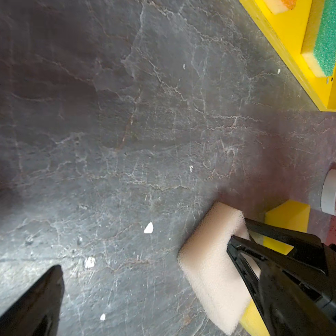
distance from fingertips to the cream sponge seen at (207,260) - 11.9 centimeters
